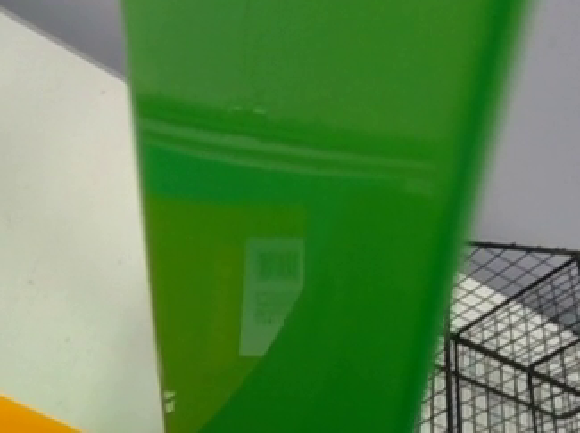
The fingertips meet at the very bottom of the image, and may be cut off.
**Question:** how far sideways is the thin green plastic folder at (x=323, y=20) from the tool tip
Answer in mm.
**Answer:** right by 7

